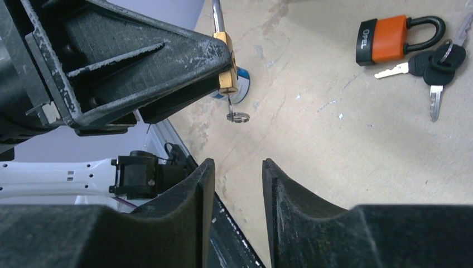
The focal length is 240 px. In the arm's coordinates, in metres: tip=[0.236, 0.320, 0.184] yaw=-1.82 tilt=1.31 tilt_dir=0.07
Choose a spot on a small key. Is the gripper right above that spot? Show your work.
Small key: pixel (447, 61)
Where the gripper would land: (364, 179)
Error right in the image ≈ 0.090 m
Error up in the image ≈ 0.092 m
Image right, in the arm's axes = (cos(yaw), sin(yaw)) = (cos(-1.82), sin(-1.82)) = (-0.247, -0.969)
Image up, in the arm's axes = (-sin(yaw), cos(yaw)) = (0.969, -0.247)
Move = error right · image right + error up · image up = 0.090 · (-0.247, -0.969) + 0.092 · (0.969, -0.247) = (0.067, -0.110) m
Goal = tip + move = (0.236, 0.320) + (0.067, -0.110) = (0.303, 0.210) m
Distance to move = √(0.067² + (-0.110)²) = 0.129 m
Lined up (within 0.02 m)? 0.129 ≥ 0.02, so no
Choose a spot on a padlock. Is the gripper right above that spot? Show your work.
Padlock: pixel (383, 47)
Where the gripper would land: (364, 179)
Error right in the image ≈ 0.048 m
Error up in the image ≈ 0.125 m
Image right, in the arm's axes = (cos(yaw), sin(yaw)) = (cos(-1.82), sin(-1.82)) = (-0.247, -0.969)
Image up, in the arm's axes = (-sin(yaw), cos(yaw)) = (0.969, -0.247)
Move = error right · image right + error up · image up = 0.048 · (-0.247, -0.969) + 0.125 · (0.969, -0.247) = (0.109, -0.077) m
Goal = tip + move = (0.236, 0.320) + (0.109, -0.077) = (0.345, 0.243) m
Distance to move = √(0.109² + (-0.077)²) = 0.133 m
Lined up (within 0.02 m)? 0.133 ≥ 0.02, so no
